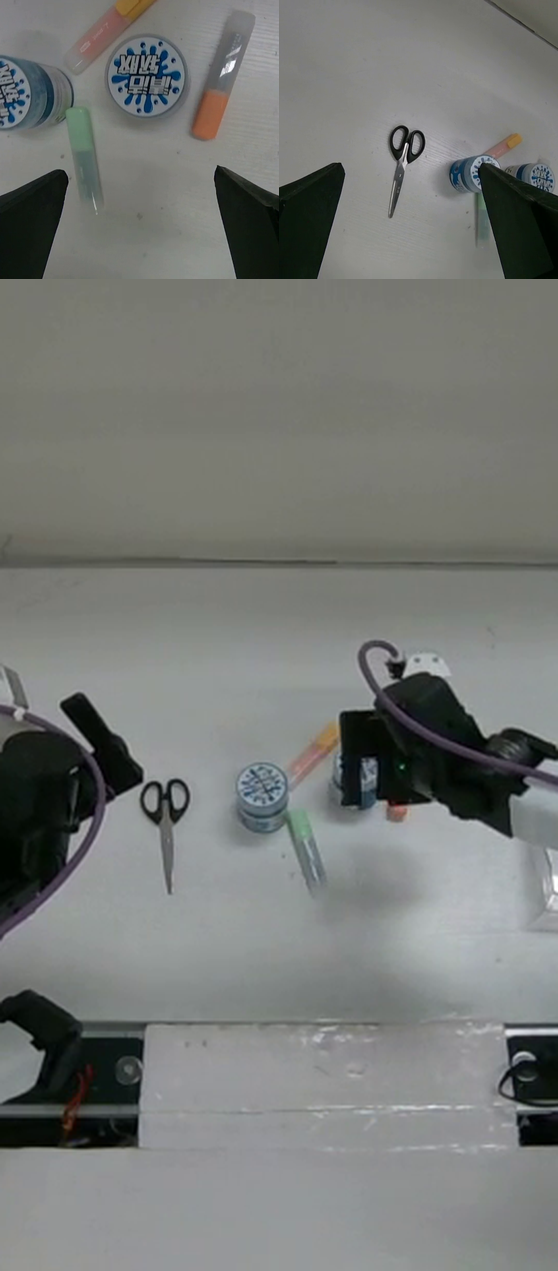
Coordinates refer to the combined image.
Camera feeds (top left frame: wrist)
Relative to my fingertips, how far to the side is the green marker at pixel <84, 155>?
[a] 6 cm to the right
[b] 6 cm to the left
[b]
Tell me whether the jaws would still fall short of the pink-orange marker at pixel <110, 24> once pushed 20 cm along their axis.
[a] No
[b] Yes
[a]
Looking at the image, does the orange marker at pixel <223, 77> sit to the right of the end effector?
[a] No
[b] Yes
[b]
